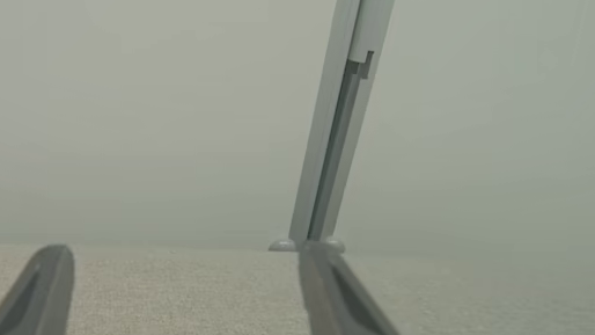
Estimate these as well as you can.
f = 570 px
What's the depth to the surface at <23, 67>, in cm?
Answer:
61.4 cm
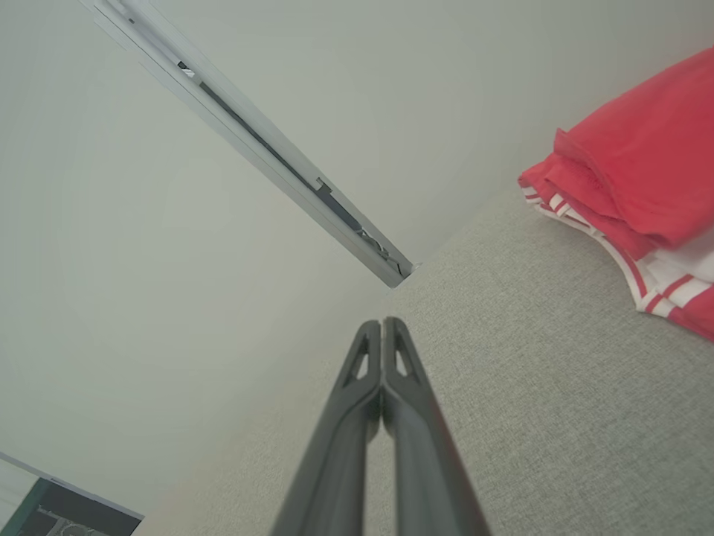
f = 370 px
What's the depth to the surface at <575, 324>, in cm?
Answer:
22.0 cm
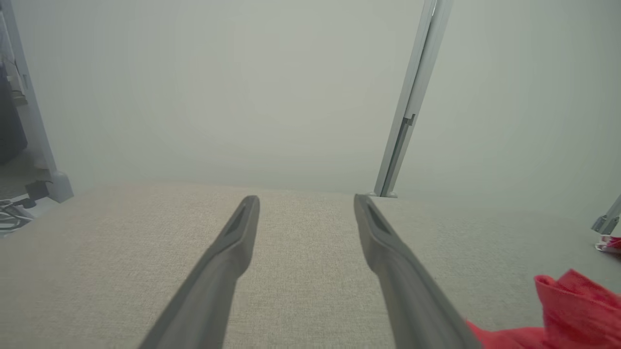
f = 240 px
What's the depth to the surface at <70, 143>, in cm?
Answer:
65.4 cm
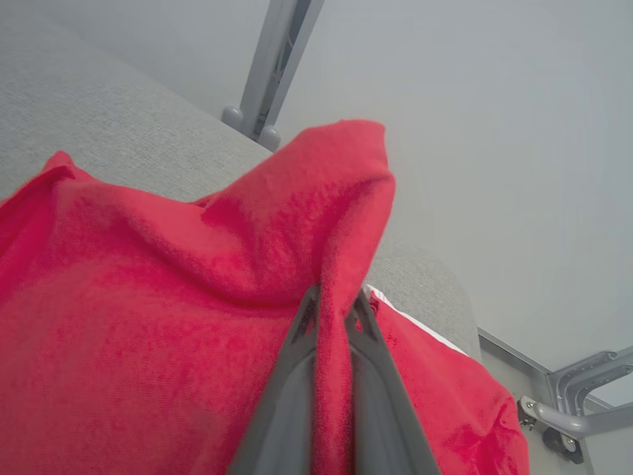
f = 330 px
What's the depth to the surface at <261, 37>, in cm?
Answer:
55.6 cm
